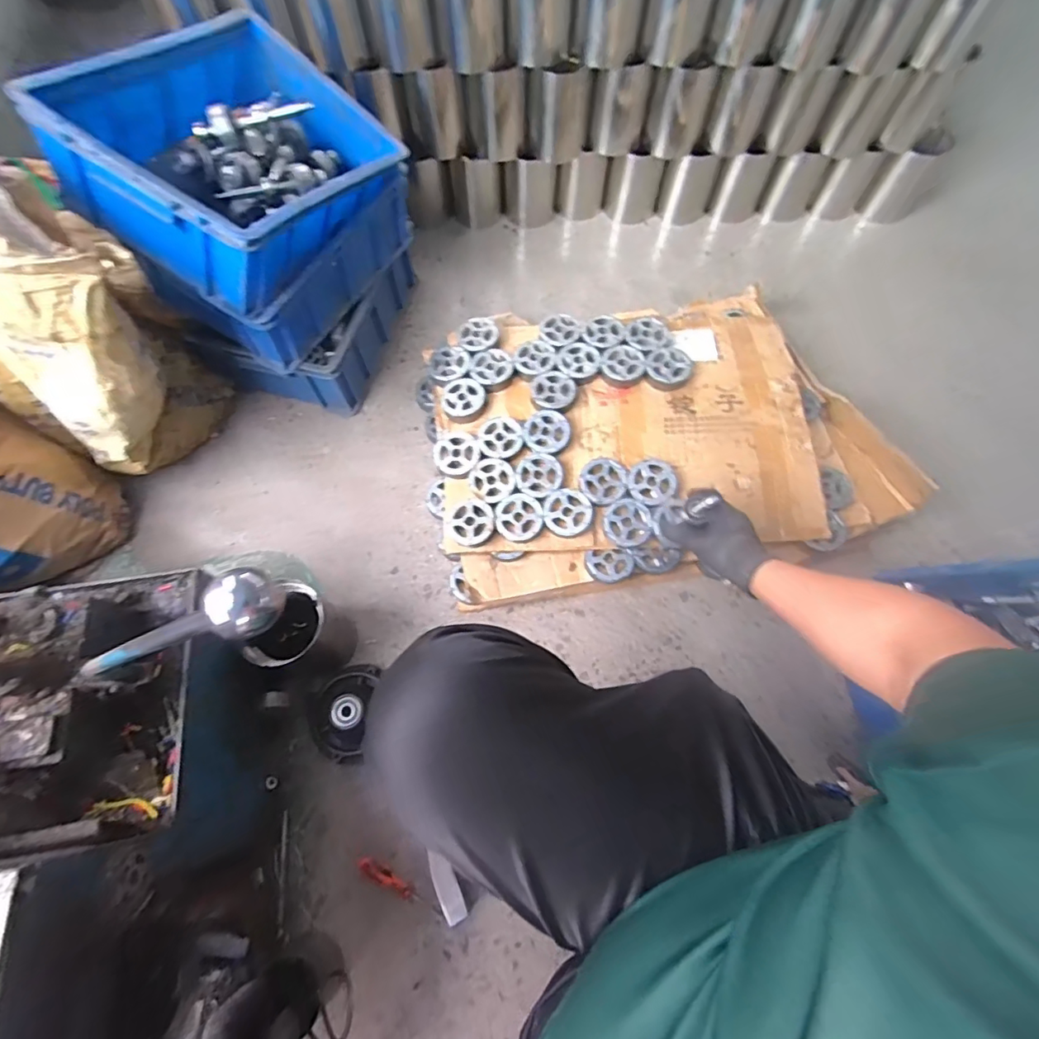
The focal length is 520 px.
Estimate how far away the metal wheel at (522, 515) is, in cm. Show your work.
Endpoints: (519, 492), (519, 543)
Actual size ≈ 8.4 cm
Apparent size = 543 - 492 = 51 px
Depth = focal length * actual size / apparent size = 520 * 8.4 / 51 = 85.6 cm
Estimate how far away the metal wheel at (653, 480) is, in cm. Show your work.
Endpoints: (627, 482), (678, 482)
Actual size ≈ 8.4 cm
Apparent size = 678 - 627 = 51 px
Depth = focal length * actual size / apparent size = 520 * 8.4 / 51 = 85.6 cm
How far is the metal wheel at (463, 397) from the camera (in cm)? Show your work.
Endpoints: (439, 400), (488, 400)
Actual size ≈ 8.6 cm
Apparent size = 488 - 439 = 49 px
Depth = focal length * actual size / apparent size = 520 * 8.6 / 49 = 91.3 cm
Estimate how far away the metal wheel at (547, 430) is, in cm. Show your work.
Endpoints: (523, 432), (572, 432)
Actual size ≈ 8.3 cm
Apparent size = 572 - 523 = 49 px
Depth = focal length * actual size / apparent size = 520 * 8.3 / 49 = 88.1 cm
